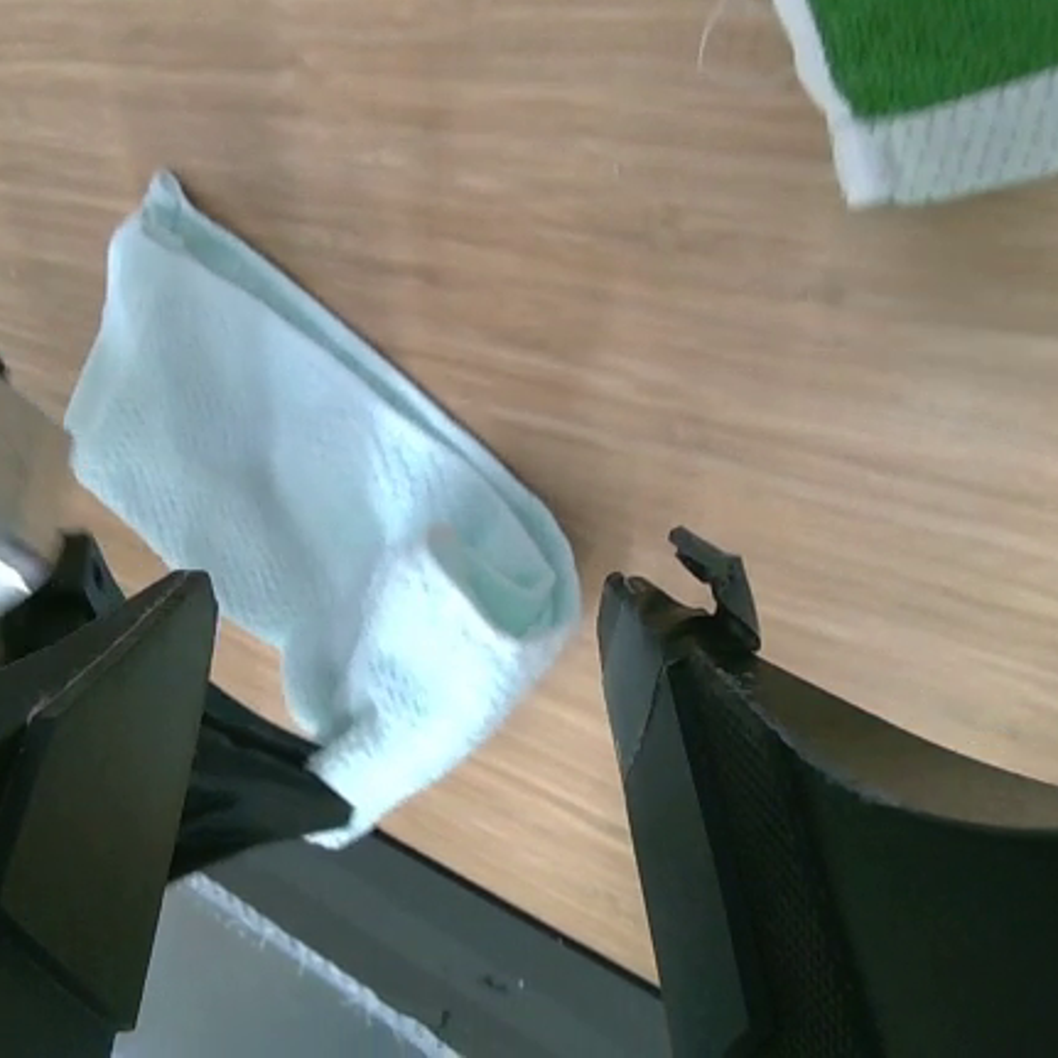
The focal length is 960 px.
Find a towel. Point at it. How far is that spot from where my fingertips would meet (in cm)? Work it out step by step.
Where the fingertips would meet: pixel (402, 584), depth: about 14.9 cm
Towel: pixel (278, 462), depth: about 30.7 cm
Forward = object depth - fingertip depth = 30.7 - 14.9 = 15.8 cm
Right of the fingertips: about -4.3 cm
Down from the fingertips: about -2.0 cm
Straight-line distance = sqrt(forward^2 + right^2 + down^2) = sqrt(15.8^2 + (-4.3)^2 + (-2.0)^2) = 16.5 cm
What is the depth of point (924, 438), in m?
0.19
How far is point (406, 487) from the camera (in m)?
0.28
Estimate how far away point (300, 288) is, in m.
0.28
